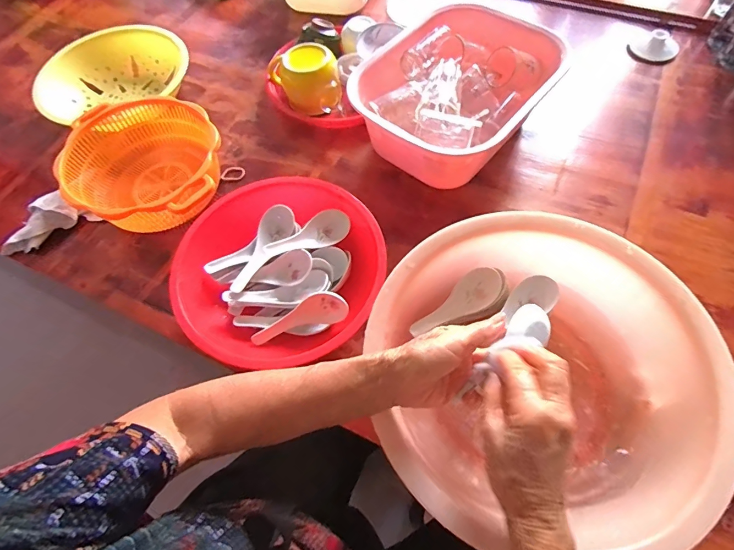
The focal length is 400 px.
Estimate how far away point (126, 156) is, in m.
0.555
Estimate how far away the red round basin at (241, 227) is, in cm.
50.2
